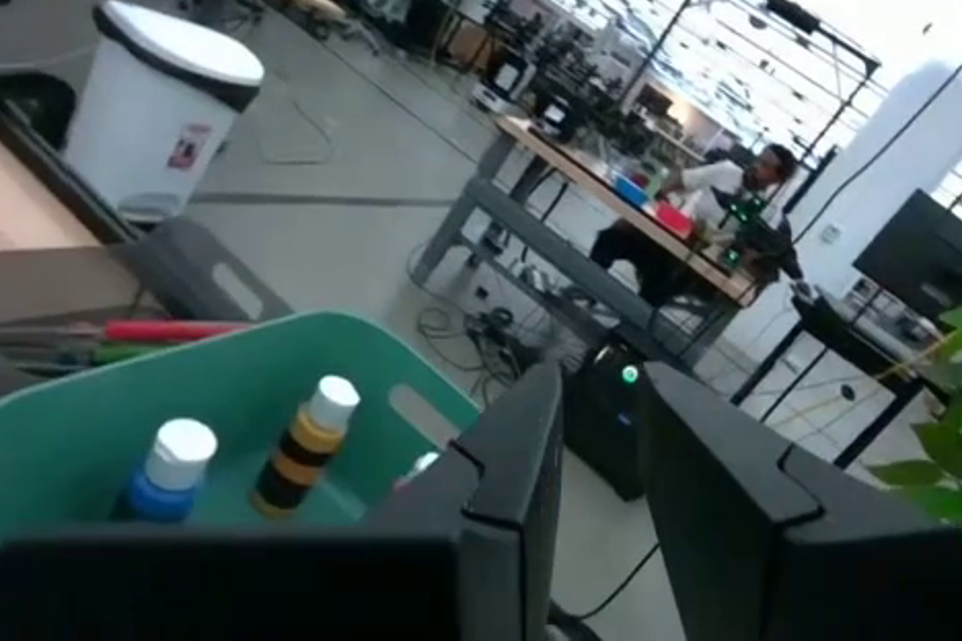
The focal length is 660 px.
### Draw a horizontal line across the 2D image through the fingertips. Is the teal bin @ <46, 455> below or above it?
below

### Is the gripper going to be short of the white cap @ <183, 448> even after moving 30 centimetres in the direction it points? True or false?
false

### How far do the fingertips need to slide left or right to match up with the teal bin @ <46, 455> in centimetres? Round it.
left 22 centimetres

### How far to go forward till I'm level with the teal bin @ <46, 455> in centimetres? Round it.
14 centimetres

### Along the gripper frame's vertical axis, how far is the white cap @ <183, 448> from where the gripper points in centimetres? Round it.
down 13 centimetres

